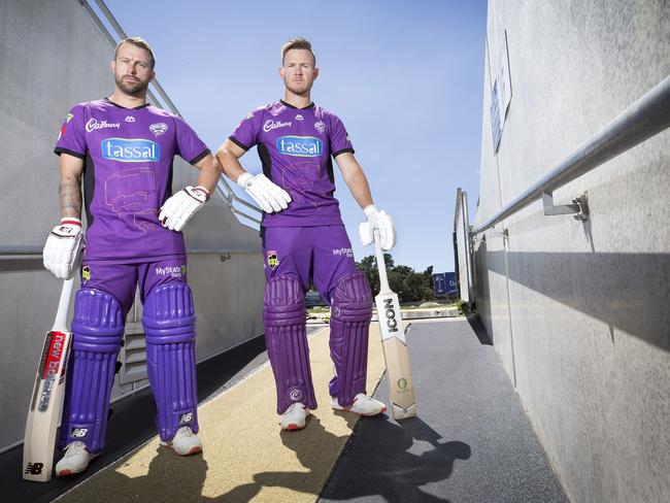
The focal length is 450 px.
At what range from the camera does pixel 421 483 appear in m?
1.43

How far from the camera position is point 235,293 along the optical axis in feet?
15.4

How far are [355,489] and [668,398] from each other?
975 mm

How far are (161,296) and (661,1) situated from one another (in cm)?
172

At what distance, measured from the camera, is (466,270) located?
569cm

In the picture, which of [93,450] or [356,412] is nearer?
[93,450]

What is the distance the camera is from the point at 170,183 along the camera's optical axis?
2010 mm

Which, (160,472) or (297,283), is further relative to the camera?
(297,283)

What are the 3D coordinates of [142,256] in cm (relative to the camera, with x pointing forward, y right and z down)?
(183, -78, 2)

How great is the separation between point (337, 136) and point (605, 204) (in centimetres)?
154

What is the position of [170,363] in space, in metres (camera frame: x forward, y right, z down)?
(1.77, -0.64, 0.44)

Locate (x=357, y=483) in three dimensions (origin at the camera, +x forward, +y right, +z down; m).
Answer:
(1.44, 0.07, 0.74)

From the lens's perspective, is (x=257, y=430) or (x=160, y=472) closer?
(x=160, y=472)

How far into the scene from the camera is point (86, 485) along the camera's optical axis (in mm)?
1511

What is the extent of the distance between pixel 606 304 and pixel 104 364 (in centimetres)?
169

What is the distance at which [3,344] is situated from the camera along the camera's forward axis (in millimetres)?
2033

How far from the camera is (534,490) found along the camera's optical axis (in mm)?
1352

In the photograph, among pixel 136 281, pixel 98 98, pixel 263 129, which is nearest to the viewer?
pixel 136 281

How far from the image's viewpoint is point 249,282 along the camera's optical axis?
5113 millimetres

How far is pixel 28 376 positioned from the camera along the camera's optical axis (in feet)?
7.09

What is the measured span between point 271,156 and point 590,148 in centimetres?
163

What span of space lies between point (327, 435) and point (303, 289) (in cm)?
64

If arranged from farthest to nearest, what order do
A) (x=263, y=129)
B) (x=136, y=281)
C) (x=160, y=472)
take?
(x=263, y=129), (x=136, y=281), (x=160, y=472)
